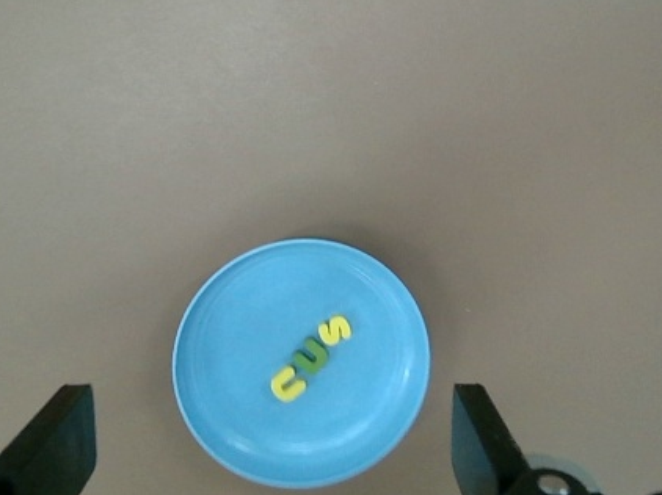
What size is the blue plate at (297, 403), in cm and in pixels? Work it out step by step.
Real size ≈ 19.6 cm
Opposite edges: (173, 364), (429, 364)
Size in pixels = 429 - 173 = 256 px
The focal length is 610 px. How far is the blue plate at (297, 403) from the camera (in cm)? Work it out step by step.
Distance from the camera = focal length * real size / size in pixels = 610 * 19.6 / 256 = 46.7 cm
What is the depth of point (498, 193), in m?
0.490
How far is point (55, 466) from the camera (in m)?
0.127
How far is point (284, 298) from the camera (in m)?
0.478
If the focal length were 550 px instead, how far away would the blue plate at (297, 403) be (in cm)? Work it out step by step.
Distance from the camera = focal length * real size / size in pixels = 550 * 19.6 / 256 = 42.1 cm
